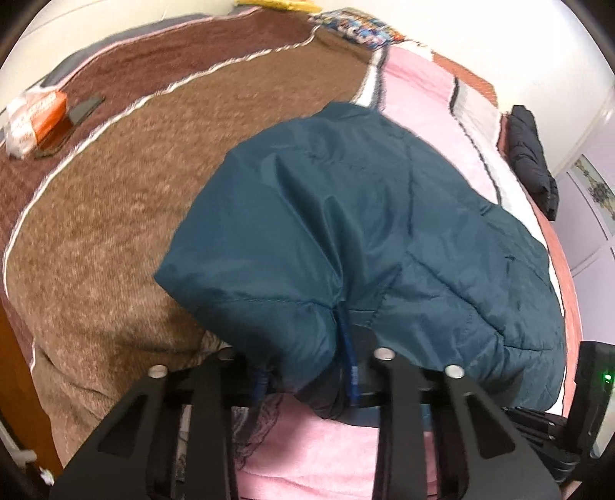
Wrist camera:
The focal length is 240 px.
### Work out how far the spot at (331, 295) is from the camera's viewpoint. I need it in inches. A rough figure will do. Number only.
5

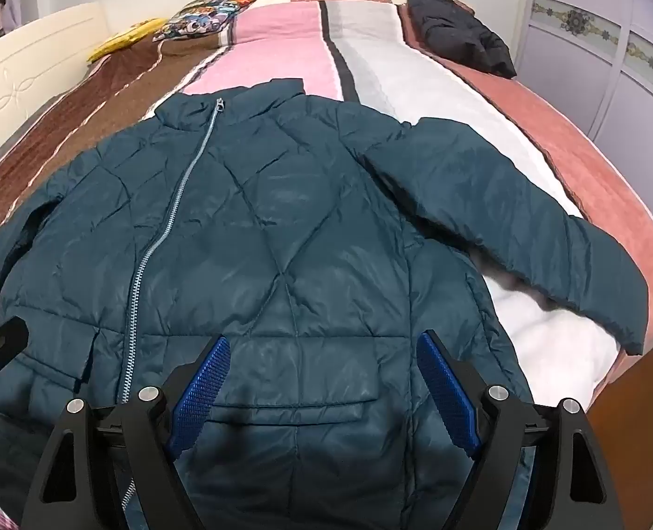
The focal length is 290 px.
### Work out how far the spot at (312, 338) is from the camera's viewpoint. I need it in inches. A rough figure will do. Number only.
7

